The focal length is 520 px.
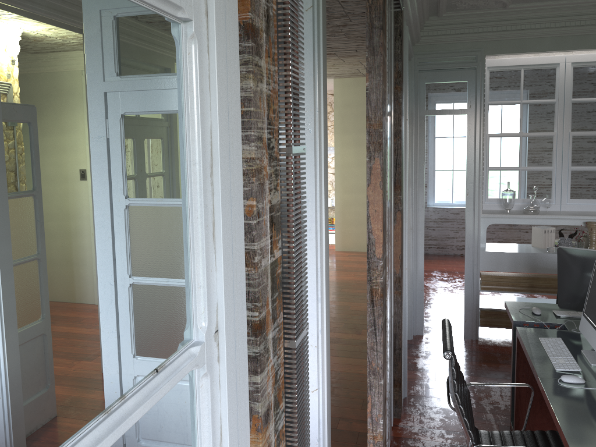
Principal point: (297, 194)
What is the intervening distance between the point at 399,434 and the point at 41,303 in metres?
3.37

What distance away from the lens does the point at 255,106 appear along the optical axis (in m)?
0.88

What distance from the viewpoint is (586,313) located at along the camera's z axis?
9.42ft

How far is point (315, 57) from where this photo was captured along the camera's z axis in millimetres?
2426

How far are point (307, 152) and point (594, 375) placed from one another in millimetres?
1785

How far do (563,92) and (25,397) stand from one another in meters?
5.28

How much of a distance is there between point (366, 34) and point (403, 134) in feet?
4.94

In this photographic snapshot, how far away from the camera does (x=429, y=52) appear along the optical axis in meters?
4.77

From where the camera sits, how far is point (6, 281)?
16.3 inches

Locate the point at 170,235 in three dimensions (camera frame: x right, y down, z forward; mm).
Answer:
(-167, 53, 675)

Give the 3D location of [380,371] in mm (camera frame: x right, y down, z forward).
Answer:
(354, 760, 2214)

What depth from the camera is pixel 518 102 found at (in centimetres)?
495

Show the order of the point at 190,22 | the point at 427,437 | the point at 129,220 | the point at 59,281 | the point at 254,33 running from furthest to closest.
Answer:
the point at 427,437 → the point at 254,33 → the point at 190,22 → the point at 129,220 → the point at 59,281

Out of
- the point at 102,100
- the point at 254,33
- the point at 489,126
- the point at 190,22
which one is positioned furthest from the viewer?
the point at 489,126

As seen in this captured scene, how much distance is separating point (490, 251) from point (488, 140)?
1079 mm

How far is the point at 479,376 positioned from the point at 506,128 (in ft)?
7.68

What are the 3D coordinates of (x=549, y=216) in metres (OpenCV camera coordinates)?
(2.28, 0.20, 4.66)

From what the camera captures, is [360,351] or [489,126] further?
[489,126]

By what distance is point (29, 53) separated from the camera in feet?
1.43

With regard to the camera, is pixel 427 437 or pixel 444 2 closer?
pixel 427 437

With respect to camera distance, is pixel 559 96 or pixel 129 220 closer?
pixel 129 220

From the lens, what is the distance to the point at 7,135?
41 centimetres

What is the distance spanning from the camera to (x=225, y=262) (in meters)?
0.78
